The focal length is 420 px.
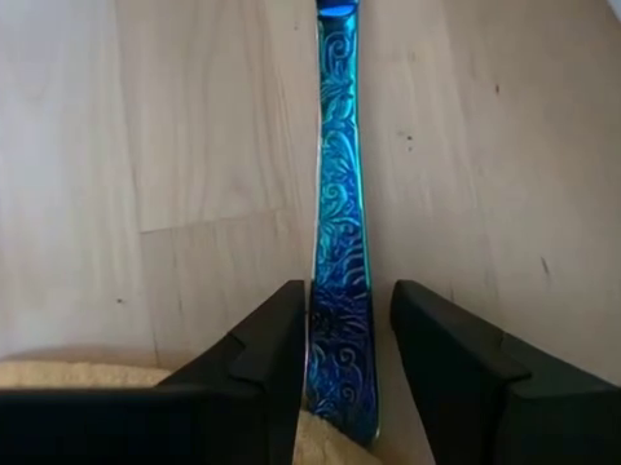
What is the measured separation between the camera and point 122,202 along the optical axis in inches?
4.32

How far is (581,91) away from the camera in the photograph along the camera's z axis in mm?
94

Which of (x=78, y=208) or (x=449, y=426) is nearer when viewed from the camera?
(x=449, y=426)

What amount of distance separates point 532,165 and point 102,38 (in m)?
0.114

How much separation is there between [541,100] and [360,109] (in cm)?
4.2

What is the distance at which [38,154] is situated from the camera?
0.114 meters

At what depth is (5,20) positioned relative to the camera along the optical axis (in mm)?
116

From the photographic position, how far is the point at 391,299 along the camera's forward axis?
10.0 centimetres

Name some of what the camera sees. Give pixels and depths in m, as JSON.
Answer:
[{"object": "blue patterned handle", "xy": [338, 194], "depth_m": 0.100}]

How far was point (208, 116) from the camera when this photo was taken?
10.7 cm

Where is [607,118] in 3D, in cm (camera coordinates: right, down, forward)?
(6.7, -2.6, 9.3)

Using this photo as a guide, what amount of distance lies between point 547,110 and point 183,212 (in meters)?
0.091

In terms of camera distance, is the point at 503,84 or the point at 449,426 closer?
the point at 449,426

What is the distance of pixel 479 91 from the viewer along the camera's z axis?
97 millimetres

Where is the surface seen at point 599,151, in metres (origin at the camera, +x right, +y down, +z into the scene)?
(0.066, -0.018, 0.093)

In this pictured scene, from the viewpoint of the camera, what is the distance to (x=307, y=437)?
0.307 ft

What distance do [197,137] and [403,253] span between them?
0.059m

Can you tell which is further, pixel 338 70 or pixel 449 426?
pixel 338 70
